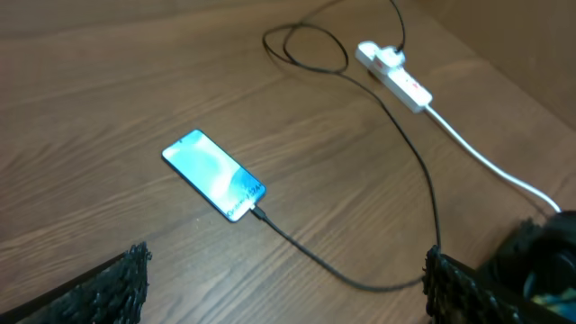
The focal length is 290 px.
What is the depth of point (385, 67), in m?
0.629
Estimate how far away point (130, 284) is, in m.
0.086
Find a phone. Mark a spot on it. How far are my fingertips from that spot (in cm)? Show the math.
Where the fingertips would meet: pixel (285, 266), depth ~ 9.5 cm
Phone: pixel (222, 181), depth ~ 44.0 cm
Ahead = object depth - fingertip depth = 44.0 - 9.5 = 34.5 cm
Right of the fingertips ~ -9.8 cm
Down from the fingertips ~ -0.5 cm
Total distance = sqrt(ahead**2 + right**2 + down**2) = sqrt(34.5**2 + (-9.8)**2 + (-0.5)**2) = 35.9 cm
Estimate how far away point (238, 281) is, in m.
0.379
